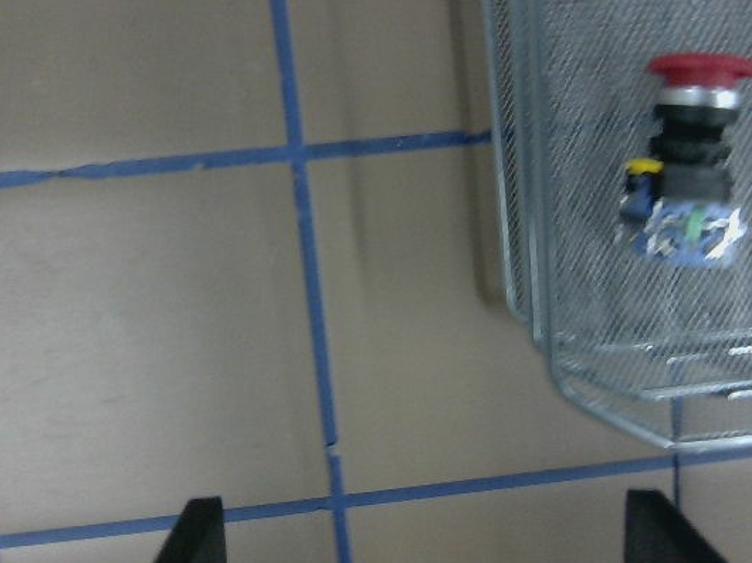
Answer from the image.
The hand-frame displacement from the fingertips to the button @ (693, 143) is 0.16 metres right, 0.10 metres up and 0.21 metres forward.
